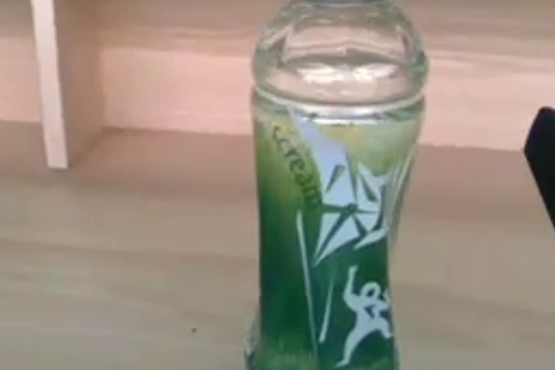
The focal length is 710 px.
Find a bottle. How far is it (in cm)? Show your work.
Location: (340, 66)
Edges: (255, 155), (410, 159)
Span in the image = sqrt((410 - 255)^2 + (159 - 155)^2) = 155 px
Physical span ≈ 5.9 cm
Depth = focal length * physical span / span in the image = 710 * 5.9 / 155 = 27.0 cm
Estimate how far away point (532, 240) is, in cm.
52.7
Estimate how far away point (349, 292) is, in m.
0.30
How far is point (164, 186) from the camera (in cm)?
61.5
